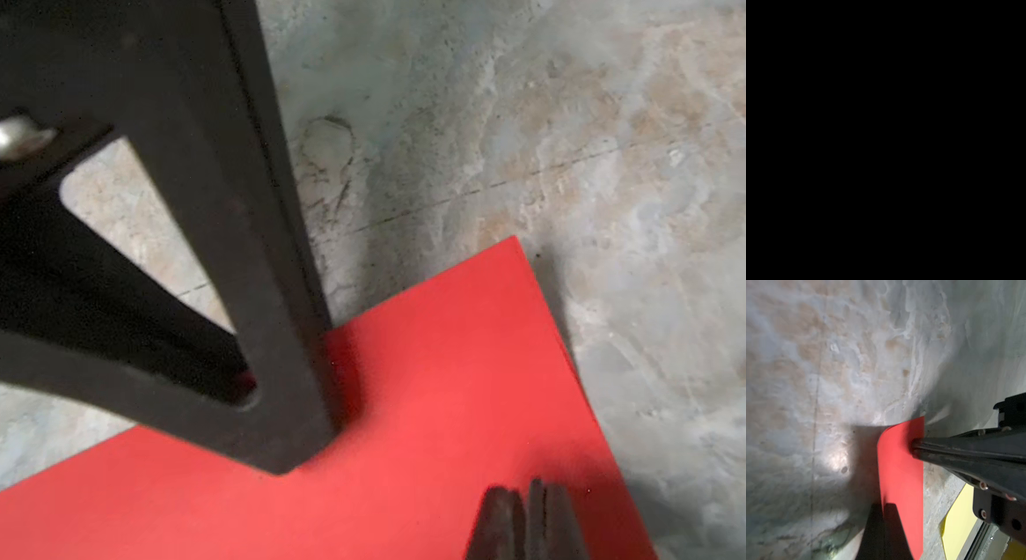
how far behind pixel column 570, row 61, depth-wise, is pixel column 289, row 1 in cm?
4.9 centimetres
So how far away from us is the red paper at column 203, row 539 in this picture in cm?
11.9 centimetres
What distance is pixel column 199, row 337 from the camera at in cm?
11.6 centimetres
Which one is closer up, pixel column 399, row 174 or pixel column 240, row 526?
Pixel column 240, row 526
